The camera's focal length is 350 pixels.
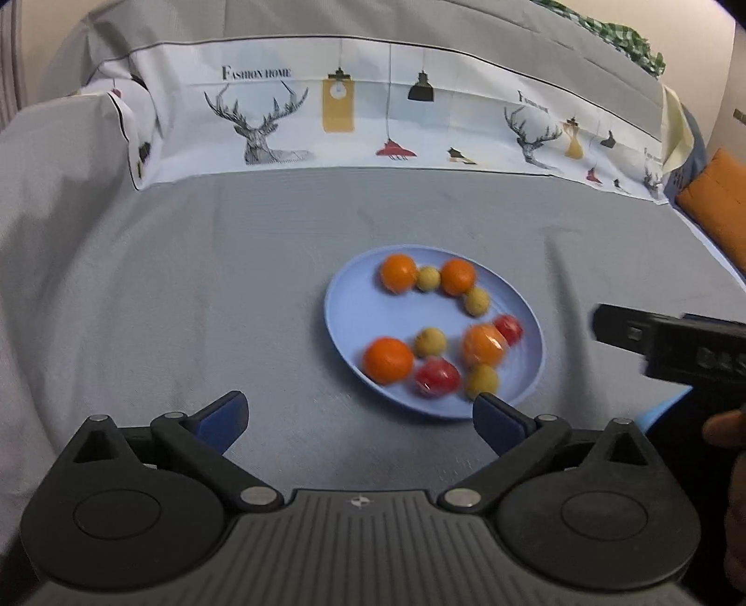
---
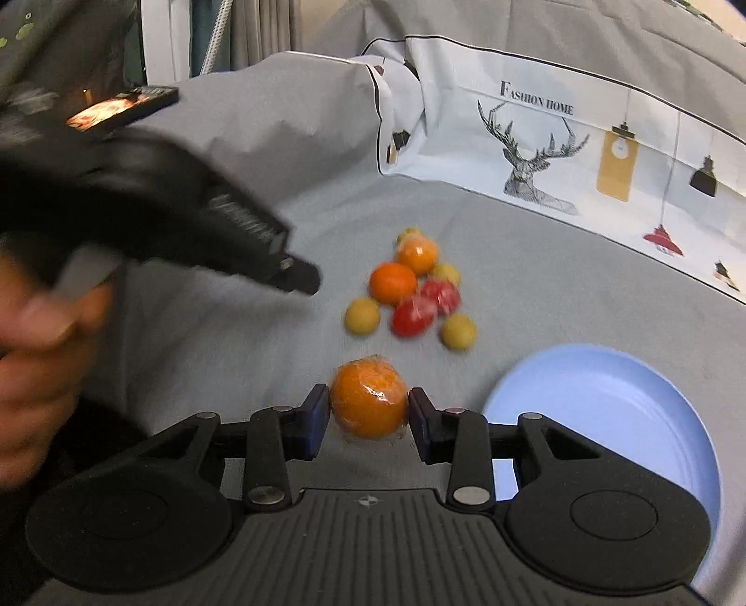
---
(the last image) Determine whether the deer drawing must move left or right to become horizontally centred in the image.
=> left
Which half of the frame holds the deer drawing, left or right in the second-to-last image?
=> left
